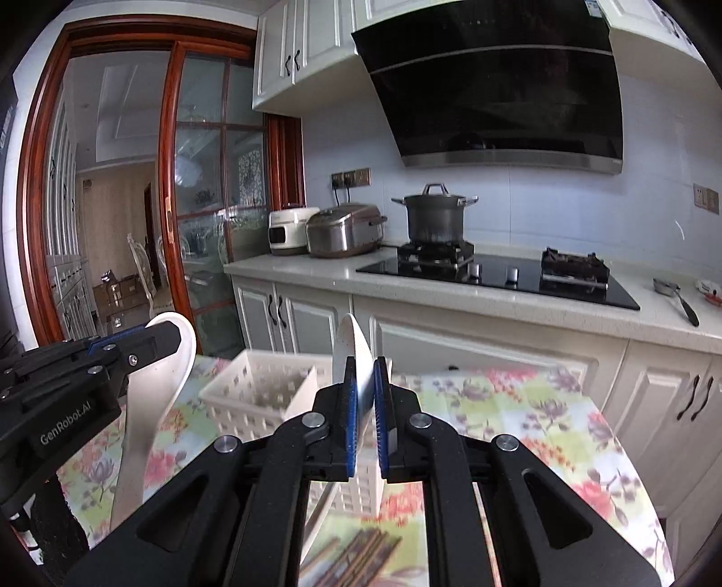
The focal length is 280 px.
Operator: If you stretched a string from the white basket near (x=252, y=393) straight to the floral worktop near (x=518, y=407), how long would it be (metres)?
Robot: approx. 0.366 metres
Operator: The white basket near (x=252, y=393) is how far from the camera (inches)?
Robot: approx. 9.9 inches
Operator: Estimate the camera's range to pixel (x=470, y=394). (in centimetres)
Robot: approx. 39.7 centimetres
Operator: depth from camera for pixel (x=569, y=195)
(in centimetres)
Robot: approx. 79.4 centimetres
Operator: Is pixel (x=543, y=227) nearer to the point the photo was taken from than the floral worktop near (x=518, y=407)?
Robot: no
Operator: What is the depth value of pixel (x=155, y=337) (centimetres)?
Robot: approx. 11.7 centimetres
